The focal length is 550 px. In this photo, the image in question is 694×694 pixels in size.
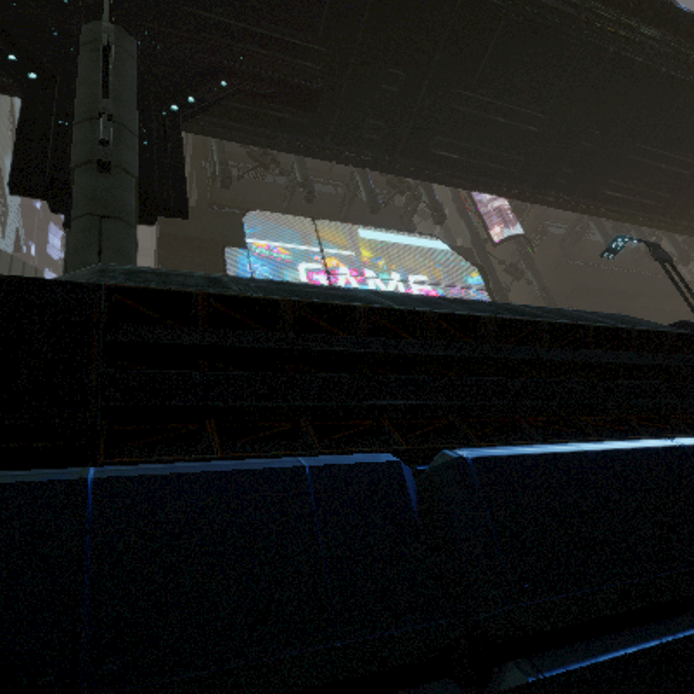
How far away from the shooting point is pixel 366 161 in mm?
15547

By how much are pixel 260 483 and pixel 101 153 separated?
6.45 metres

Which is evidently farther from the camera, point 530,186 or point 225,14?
point 530,186

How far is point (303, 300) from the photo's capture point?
140 inches

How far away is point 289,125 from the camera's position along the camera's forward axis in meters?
13.6

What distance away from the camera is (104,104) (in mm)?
7784

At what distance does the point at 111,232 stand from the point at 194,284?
374 centimetres

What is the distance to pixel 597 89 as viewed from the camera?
46.1ft

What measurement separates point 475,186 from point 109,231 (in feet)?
40.5

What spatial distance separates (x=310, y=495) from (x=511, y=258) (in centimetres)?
3127

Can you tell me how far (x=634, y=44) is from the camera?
13492 millimetres

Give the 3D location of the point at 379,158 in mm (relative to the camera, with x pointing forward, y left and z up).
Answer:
(14592, -908, 4734)

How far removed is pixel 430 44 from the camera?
41.4 feet

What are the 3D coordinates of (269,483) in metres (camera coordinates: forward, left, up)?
(2.11, 0.29, -0.52)

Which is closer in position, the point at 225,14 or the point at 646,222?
the point at 225,14

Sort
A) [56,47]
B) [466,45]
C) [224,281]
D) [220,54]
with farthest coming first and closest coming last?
[466,45] > [220,54] > [56,47] > [224,281]

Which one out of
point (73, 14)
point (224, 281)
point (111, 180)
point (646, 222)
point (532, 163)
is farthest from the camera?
point (646, 222)

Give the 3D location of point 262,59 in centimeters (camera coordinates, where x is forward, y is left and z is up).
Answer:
(1219, 163, 577)

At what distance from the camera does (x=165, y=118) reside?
10.2 meters

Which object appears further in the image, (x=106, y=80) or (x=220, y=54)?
(x=220, y=54)

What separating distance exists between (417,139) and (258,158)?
24.0ft

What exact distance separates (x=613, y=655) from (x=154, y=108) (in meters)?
10.6

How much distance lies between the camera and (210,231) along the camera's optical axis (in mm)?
19072
